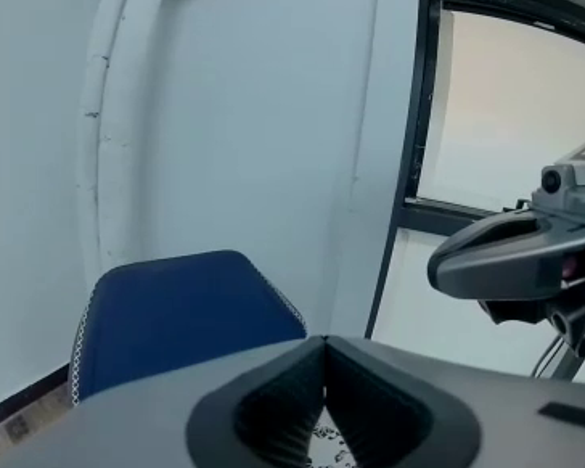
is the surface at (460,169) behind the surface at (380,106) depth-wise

yes

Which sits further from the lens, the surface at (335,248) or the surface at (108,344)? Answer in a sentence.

Of the surface at (108,344) and the surface at (335,248), the one with the larger depth is the surface at (335,248).

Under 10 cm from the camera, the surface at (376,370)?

yes

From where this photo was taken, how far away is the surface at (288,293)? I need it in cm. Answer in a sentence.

The photo places the surface at (288,293) at a depth of 63.9 cm.

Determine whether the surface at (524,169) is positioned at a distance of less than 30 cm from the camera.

no

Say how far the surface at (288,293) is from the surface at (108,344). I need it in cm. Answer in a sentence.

distance from the surface at (288,293) to the surface at (108,344) is roughly 42.5 cm

